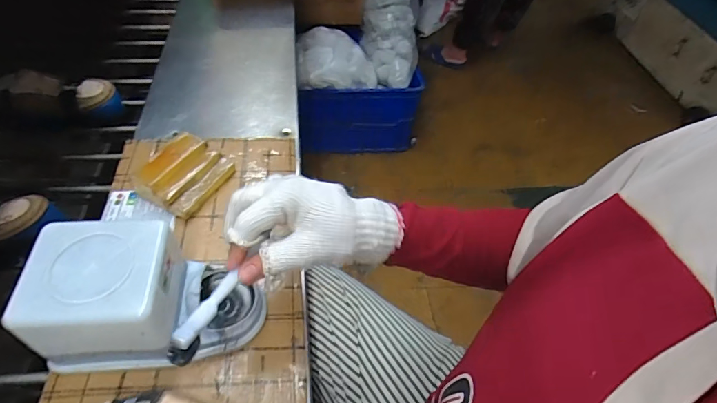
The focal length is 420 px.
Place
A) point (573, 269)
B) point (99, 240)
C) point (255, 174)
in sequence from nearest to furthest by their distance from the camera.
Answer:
point (573, 269) → point (99, 240) → point (255, 174)

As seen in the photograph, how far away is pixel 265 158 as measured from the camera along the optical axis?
568 millimetres

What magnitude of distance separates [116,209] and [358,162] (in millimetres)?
1296

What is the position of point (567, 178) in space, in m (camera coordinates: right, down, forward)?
(0.895, -0.104, 1.897)

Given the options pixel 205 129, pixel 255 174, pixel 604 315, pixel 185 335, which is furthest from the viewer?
pixel 205 129

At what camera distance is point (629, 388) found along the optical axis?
17.3 centimetres

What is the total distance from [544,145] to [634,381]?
2004 millimetres

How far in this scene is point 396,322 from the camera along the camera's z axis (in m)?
0.54

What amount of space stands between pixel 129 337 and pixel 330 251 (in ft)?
0.59

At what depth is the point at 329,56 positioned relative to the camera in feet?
4.68

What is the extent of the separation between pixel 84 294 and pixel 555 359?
1.054ft

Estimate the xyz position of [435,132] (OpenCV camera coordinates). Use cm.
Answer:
(34.2, -31.5, 193.5)

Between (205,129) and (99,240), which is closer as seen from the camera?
(99,240)

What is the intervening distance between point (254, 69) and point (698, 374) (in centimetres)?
68.6

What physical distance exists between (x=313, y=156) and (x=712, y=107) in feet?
6.08

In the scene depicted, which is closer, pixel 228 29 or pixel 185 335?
pixel 185 335

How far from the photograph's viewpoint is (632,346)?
18.4 centimetres

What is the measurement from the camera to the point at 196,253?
46.0 centimetres

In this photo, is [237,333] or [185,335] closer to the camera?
[185,335]

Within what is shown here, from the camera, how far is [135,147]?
556mm

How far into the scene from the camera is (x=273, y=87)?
676mm

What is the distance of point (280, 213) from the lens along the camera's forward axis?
1.041ft

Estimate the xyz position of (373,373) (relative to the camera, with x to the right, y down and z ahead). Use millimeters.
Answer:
(15, 198, 492)
